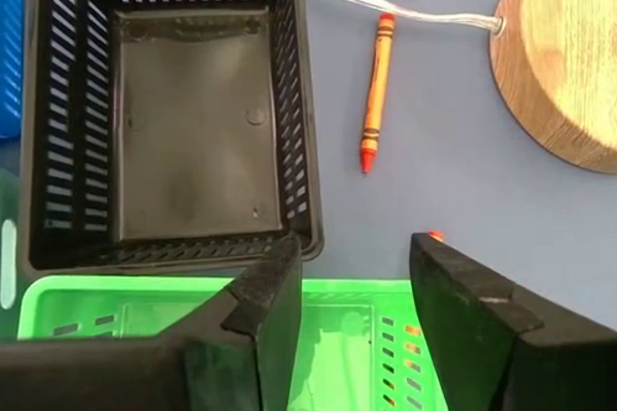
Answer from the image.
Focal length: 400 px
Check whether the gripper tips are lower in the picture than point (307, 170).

Yes

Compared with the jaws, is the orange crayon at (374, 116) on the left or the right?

Right

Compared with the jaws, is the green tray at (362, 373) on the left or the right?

Right

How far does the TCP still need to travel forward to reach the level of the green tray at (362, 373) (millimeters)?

About 57 millimeters

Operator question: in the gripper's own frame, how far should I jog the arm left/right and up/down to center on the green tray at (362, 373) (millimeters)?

12 millimeters right and 97 millimeters down

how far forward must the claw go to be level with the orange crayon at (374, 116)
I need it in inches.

About 4.8 inches

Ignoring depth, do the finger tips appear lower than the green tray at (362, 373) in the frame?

No

